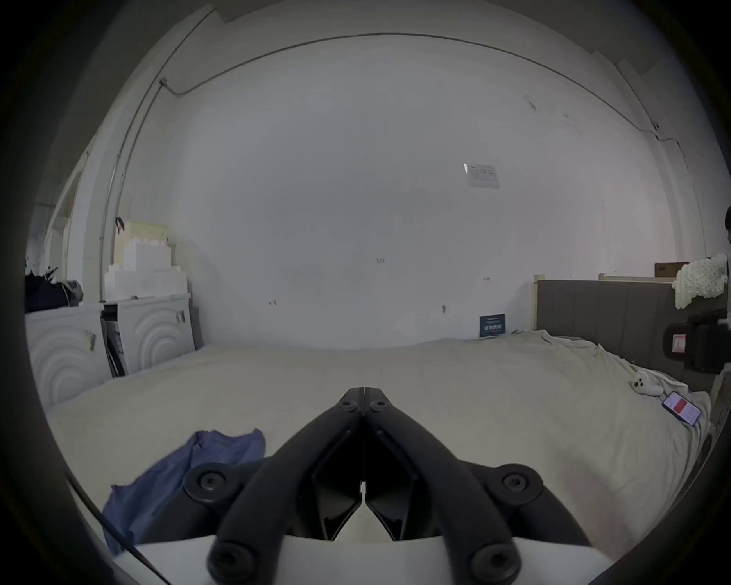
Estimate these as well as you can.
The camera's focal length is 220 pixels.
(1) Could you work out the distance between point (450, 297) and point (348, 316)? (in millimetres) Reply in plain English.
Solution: About 577 mm apart.
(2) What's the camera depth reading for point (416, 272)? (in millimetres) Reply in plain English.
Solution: 1180 mm.
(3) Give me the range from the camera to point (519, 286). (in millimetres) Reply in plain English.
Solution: The depth is 1146 mm.
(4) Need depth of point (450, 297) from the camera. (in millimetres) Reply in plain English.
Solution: 1176 mm from the camera.
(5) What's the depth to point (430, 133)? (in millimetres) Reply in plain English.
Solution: 1118 mm or so.
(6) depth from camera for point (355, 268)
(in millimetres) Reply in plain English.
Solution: Point (355, 268) sits about 1196 mm away.
